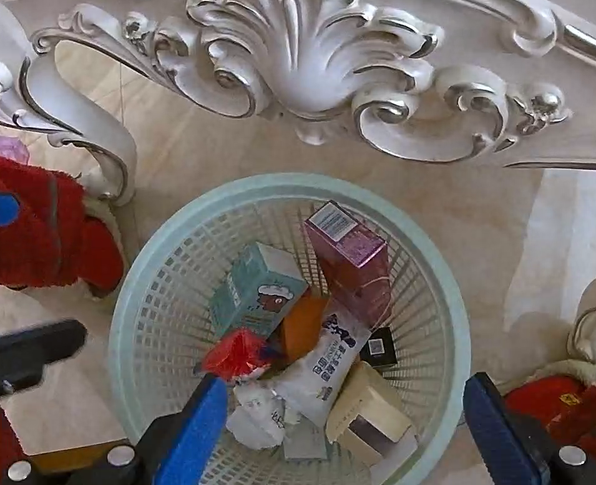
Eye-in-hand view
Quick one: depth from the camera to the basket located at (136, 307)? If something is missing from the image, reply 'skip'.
From where the picture was taken, the basket located at (136, 307) is about 263 millimetres away.
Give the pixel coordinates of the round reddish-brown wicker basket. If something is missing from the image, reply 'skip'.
skip
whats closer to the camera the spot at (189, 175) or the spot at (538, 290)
Weighing the spot at (189, 175) against the spot at (538, 290) for camera distance, the nearer is the spot at (538, 290).
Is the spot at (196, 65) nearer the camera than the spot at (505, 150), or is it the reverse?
Of the two, the spot at (196, 65) and the spot at (505, 150), the one nearest the camera is the spot at (505, 150).
